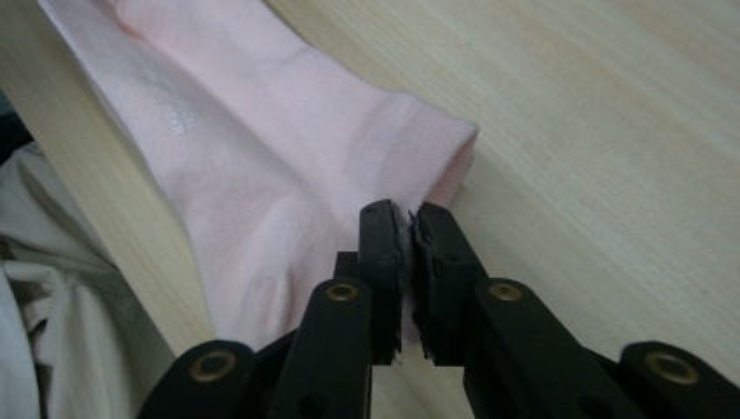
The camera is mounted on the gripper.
If you measured straight from the point at (x=262, y=28) to the point at (x=704, y=121) with a ruler, what would you get? I need it in centimetres. A rough figure will do. -> 16
How distant is the point at (x=239, y=271) from the point at (x=196, y=51)? I need it in centimetres. A rough figure will do. -> 8
The point at (x=138, y=48) is how far from the camera? I need it in centimetres. A rough figure will do. -> 13
The point at (x=196, y=51) — depth? I need it in centimetres. A rough figure will do. -> 13
am i right that the point at (x=239, y=271) is further from camera than the point at (x=606, y=109)
Answer yes or no. -> No
If I'm looking through this camera, how far away is the point at (x=704, y=121)? I need it in centimetres. A rough figure will do. -> 13
